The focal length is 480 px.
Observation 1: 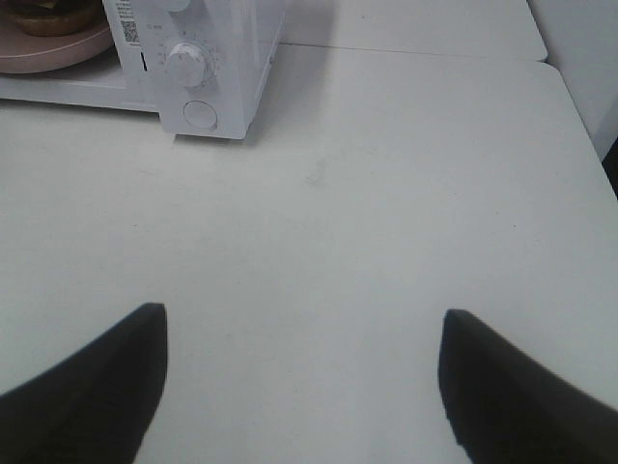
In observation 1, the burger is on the left.
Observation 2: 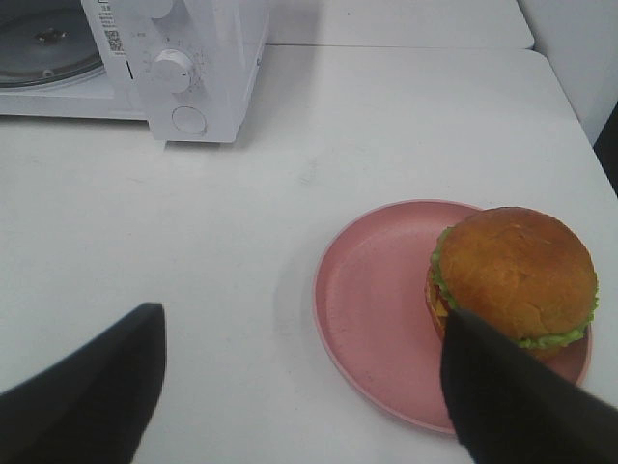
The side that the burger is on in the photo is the right.
